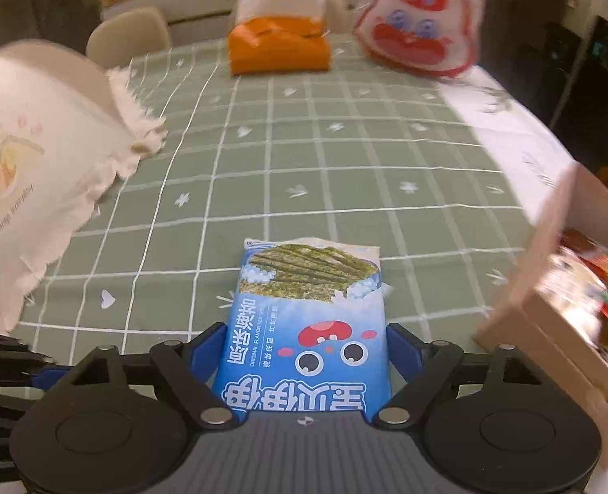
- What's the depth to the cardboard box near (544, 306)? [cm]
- 11.5 cm
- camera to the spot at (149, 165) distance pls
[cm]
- 28.2 cm
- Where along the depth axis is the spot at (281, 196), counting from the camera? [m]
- 0.248 m
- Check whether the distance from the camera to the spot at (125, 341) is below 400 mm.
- yep
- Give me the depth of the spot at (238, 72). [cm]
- 40.2 cm
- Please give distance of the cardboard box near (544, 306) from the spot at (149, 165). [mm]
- 351 mm
